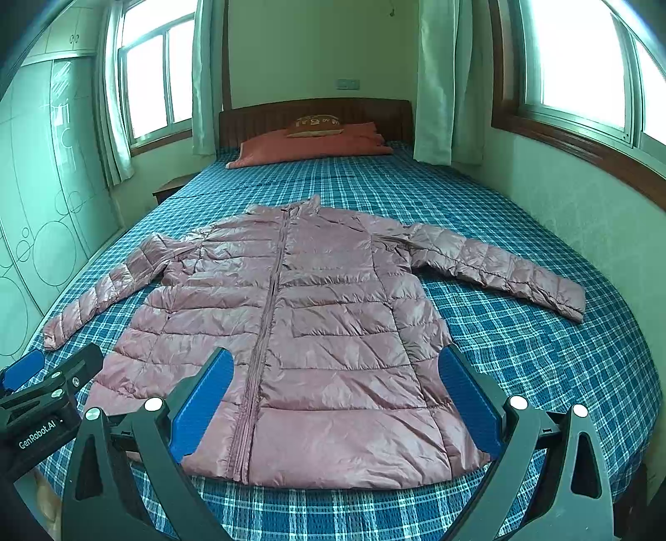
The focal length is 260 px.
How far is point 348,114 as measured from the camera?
5.048ft

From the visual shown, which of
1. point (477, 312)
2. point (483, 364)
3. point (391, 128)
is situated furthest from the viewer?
point (391, 128)

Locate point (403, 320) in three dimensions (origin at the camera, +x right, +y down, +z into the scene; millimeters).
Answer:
(87, 52, 326)

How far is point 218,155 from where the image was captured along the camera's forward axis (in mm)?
1582

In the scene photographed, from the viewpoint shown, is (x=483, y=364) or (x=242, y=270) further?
(x=242, y=270)

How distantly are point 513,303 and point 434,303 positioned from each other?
0.15 meters

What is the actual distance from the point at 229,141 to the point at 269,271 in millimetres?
1674

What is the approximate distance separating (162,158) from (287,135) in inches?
47.00

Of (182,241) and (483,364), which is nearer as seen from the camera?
(483,364)

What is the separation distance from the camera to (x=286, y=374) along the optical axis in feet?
0.84

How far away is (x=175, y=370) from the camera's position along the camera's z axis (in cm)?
25.2

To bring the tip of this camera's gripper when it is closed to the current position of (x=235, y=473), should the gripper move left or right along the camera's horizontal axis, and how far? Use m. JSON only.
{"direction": "left", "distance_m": 0.089}

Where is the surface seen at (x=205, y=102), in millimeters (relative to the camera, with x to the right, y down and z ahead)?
(-905, -1227, 1284)

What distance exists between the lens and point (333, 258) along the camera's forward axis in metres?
0.45

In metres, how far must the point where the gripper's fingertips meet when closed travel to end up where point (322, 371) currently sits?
0.14

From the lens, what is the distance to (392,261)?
1.438 ft

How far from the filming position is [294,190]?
2.750ft

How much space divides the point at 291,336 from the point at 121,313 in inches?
14.14

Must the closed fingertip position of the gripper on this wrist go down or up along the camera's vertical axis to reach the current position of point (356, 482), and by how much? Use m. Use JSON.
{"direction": "down", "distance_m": 0.130}

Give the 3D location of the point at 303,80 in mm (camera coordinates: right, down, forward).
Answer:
(-243, -1440, 1429)

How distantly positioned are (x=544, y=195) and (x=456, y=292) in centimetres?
59.1

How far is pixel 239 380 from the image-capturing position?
0.794 ft

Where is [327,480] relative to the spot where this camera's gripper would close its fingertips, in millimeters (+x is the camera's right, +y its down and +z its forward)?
(-9, 129, 36)

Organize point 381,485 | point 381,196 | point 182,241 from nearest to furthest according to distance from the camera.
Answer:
point 381,485 < point 182,241 < point 381,196

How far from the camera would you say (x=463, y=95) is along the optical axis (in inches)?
27.85

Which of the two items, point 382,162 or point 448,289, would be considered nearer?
point 448,289

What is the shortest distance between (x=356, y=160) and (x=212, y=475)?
52.15 inches
